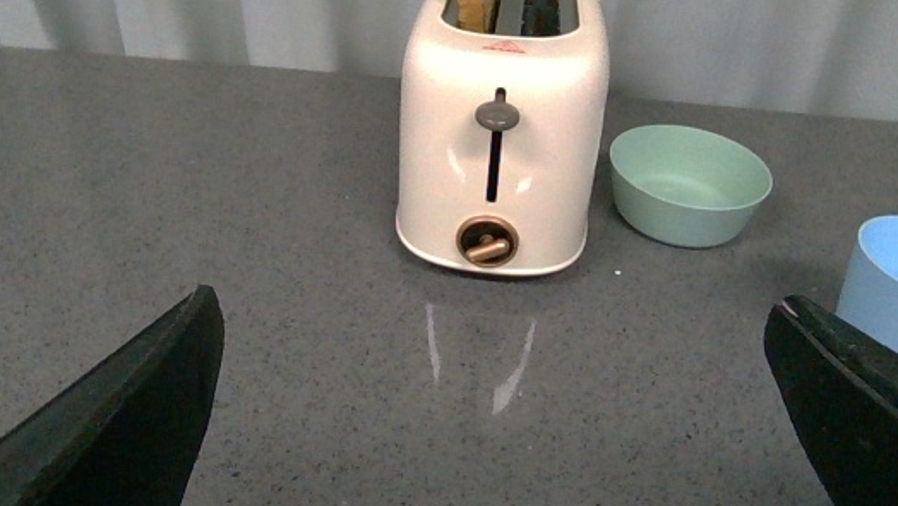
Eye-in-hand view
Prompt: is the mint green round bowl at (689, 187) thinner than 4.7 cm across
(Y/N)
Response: N

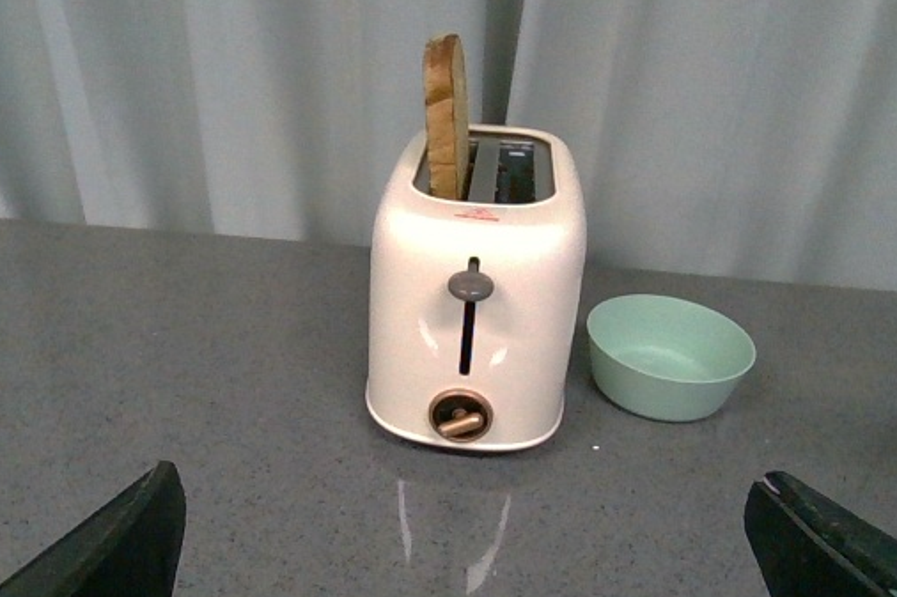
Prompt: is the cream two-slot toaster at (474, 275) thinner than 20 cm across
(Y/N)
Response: Y

